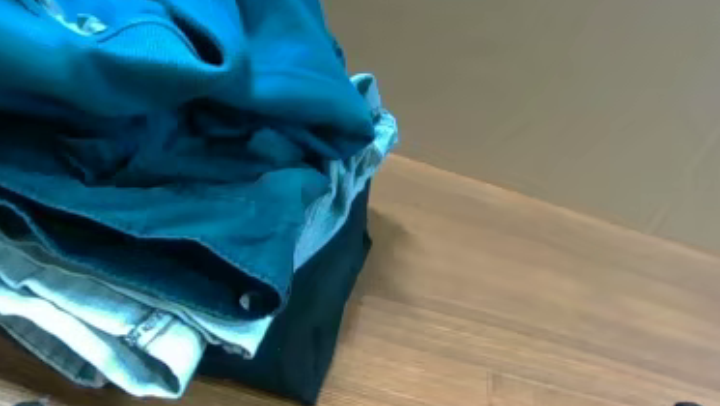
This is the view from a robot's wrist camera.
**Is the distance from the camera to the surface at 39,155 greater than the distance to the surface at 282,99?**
No

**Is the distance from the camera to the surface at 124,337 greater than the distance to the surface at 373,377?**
No

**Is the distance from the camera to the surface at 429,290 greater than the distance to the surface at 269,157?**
Yes

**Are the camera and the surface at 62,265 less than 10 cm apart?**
No

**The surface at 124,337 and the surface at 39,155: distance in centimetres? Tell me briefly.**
Somewhere around 8.5 cm.

